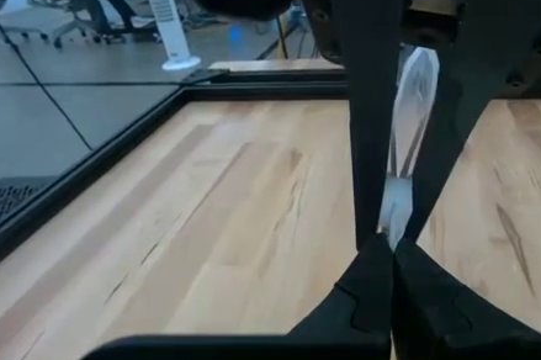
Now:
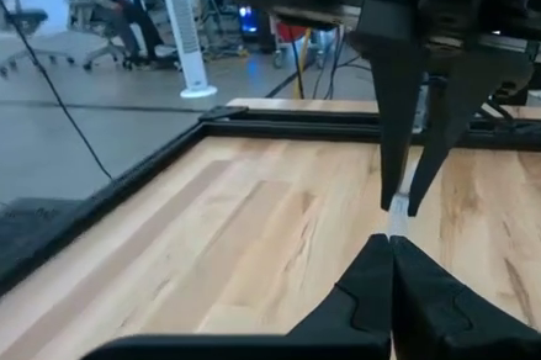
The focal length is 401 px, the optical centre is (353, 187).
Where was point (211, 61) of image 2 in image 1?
[191, 30]
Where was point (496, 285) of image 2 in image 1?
[488, 231]
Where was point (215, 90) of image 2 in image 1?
[198, 60]
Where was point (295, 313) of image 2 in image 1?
[287, 270]
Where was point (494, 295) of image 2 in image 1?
[486, 241]
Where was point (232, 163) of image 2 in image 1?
[216, 127]
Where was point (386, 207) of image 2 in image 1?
moved
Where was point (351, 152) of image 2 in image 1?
[338, 109]
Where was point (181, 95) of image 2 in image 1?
[163, 67]
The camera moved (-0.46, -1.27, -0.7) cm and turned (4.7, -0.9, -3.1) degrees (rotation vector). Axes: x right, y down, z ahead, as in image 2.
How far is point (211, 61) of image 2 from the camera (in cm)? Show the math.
Match in image 1: (191, 30)
Lens distortion: small
Without the rotation = (191, 30) rotated by (-4.7, 0.9, 3.1) degrees = (210, 60)
Shift in x = 210 - 211 = -1 px, too small to triangulate
Depth by eye ≈ 412.9 cm
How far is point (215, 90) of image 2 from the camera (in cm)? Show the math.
Match in image 1: (198, 60)
Lens distortion: small
Without the rotation = (198, 60) rotated by (-4.7, 0.9, 3.1) degrees = (215, 88)
Shift in y = 88 - 90 = -2 px, too small to triangulate
Depth by eye ≈ 326.4 cm
